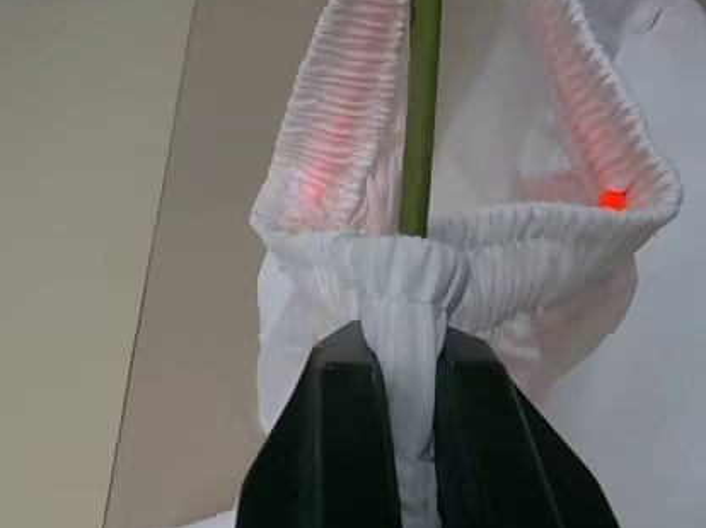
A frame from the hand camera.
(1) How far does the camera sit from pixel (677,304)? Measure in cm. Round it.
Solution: 26
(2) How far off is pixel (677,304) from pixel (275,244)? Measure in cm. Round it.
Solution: 20
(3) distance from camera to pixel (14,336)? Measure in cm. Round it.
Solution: 39
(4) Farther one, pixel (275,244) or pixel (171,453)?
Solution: pixel (171,453)
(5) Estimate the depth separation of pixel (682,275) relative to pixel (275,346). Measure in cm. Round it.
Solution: 13
